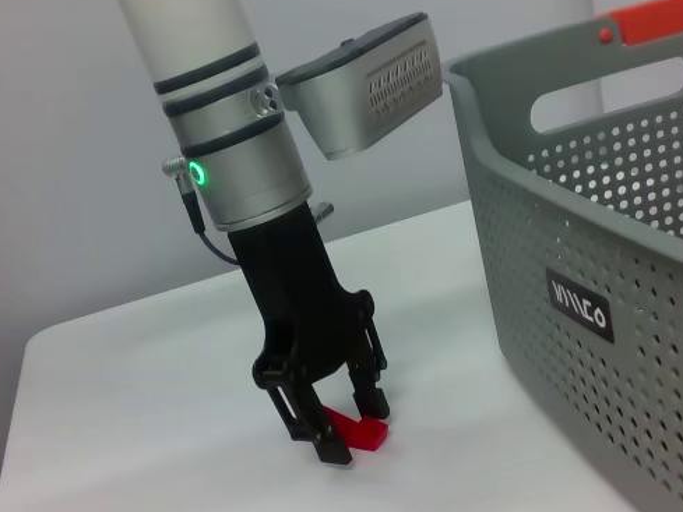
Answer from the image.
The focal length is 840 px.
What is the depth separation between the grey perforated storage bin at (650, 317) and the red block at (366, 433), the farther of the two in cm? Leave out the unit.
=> 16.5
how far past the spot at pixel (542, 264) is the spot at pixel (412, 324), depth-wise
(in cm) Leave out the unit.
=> 20.6
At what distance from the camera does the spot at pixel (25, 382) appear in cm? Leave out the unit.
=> 67.3
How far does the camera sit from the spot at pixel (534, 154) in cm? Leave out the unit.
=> 54.6
